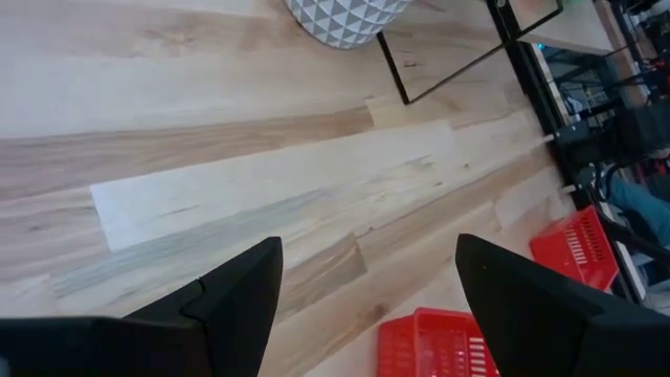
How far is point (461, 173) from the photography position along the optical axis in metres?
0.462

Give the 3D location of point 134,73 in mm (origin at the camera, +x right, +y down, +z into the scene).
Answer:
(-146, -85, 241)

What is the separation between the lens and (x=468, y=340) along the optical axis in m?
0.359

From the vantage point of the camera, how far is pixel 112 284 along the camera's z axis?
0.661 ft

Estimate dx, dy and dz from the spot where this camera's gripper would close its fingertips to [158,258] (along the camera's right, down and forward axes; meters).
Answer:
(-0.127, 0.024, 0.110)

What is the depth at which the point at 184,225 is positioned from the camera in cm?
23.5

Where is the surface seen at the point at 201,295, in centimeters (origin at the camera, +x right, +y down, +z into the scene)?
(-2.7, 2.1, 6.7)

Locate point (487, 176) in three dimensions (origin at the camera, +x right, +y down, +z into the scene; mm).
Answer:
(220, -23, 500)

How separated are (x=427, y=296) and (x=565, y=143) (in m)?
0.523

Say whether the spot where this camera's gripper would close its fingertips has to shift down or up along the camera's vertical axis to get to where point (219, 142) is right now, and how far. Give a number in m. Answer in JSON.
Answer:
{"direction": "up", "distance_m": 0.058}

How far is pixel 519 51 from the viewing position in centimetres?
69.1

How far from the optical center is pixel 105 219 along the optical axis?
8.19 inches

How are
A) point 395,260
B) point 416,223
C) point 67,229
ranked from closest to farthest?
point 67,229, point 395,260, point 416,223

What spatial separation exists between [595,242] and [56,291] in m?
0.714

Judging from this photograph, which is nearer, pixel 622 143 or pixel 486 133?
pixel 486 133

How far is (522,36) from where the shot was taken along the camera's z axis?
32.0cm

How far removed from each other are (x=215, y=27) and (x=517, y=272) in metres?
0.307

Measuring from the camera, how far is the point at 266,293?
0.089m

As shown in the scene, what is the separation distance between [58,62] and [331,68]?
234mm

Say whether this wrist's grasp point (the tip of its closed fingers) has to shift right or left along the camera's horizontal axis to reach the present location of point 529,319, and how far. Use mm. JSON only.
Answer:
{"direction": "right", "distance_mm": 30}

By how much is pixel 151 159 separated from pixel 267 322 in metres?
0.189

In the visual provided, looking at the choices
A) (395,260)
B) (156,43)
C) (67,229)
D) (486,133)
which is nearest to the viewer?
(67,229)

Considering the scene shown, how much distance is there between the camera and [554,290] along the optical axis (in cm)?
6.7

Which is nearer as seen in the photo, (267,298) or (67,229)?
(267,298)

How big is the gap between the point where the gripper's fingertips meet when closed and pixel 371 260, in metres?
0.222

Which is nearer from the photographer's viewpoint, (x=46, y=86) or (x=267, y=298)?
(x=267, y=298)
